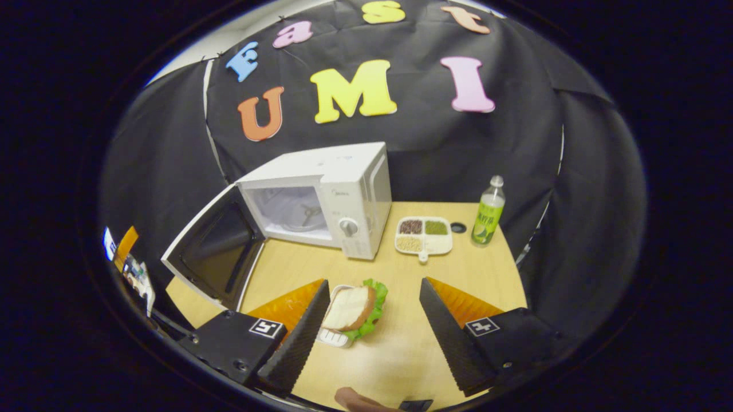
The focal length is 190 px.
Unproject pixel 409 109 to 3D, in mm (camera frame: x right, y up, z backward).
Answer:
(158, 437, -594)

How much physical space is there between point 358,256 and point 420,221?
9.72 inches

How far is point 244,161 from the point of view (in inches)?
33.78

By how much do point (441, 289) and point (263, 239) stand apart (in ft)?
2.11

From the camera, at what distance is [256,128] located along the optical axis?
723 mm

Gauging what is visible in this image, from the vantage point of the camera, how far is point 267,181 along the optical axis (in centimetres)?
43.8

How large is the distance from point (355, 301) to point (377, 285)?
4.9 centimetres

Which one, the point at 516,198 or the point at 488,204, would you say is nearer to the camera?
the point at 488,204

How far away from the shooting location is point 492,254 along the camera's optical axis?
16.02 inches

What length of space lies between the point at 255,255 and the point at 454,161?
0.84 metres

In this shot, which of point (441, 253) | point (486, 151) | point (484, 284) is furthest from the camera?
point (486, 151)

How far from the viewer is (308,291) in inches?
4.51

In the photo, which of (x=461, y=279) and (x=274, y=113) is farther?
(x=274, y=113)

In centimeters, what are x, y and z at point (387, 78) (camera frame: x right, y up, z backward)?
(7.8, 57.8, -53.5)

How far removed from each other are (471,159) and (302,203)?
2.336 feet

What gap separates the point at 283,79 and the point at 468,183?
981mm

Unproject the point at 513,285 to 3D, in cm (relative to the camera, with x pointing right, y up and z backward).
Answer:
(35.3, -20.9, -30.3)

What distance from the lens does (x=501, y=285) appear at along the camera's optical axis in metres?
0.32

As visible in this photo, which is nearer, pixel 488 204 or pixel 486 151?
pixel 488 204

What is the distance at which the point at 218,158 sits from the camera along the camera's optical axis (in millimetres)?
843

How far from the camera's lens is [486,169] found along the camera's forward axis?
63.6cm

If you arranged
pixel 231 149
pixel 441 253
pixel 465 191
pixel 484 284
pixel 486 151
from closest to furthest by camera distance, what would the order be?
pixel 484 284, pixel 441 253, pixel 486 151, pixel 465 191, pixel 231 149

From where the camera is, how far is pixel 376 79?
1.801 ft
